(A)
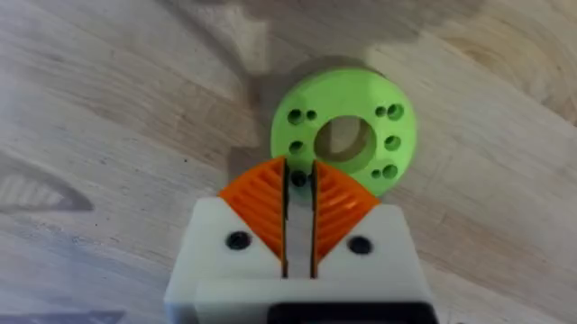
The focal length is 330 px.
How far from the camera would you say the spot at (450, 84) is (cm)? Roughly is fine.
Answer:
21 cm
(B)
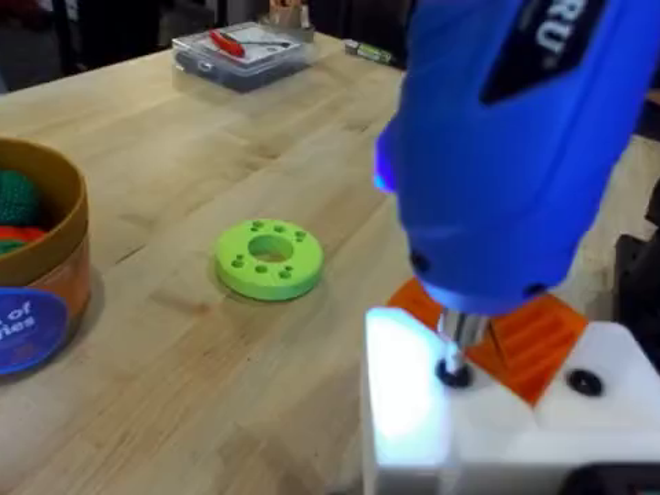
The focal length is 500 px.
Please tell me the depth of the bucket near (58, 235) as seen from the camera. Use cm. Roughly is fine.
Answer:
27 cm
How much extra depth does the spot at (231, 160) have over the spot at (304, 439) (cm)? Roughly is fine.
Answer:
26 cm
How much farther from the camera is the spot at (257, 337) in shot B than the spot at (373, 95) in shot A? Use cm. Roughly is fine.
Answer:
17 cm
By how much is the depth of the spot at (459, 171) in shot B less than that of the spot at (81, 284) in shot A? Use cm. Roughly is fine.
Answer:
15 cm
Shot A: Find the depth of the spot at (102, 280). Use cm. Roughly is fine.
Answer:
24 cm
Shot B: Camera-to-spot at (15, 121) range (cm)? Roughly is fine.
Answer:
55 cm
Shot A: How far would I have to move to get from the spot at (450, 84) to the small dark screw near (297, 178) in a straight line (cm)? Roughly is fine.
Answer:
11 cm
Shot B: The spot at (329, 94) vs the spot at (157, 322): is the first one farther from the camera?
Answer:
yep
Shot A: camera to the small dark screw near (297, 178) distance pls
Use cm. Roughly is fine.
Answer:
21 cm
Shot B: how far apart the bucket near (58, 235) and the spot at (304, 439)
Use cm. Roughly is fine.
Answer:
18 cm
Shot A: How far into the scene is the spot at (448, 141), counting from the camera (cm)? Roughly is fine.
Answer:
22 cm
